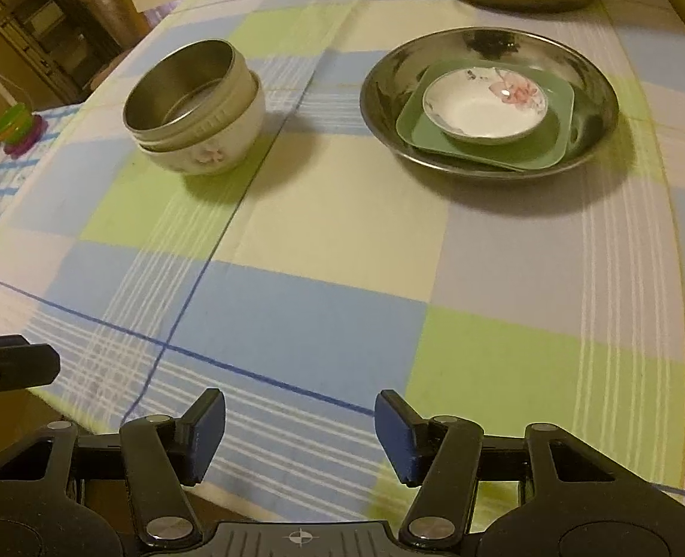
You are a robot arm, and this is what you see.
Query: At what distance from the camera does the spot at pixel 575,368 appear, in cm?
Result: Roughly 23.2 centimetres.
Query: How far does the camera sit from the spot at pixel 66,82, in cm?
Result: 185.7 centimetres from the camera.
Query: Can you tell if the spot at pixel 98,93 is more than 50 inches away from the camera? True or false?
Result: false
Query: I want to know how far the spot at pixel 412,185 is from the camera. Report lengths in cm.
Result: 33.4 centimetres.
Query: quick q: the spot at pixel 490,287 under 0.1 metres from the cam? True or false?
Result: false
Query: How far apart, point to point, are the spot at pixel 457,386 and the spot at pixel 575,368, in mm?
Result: They're about 71 millimetres apart.
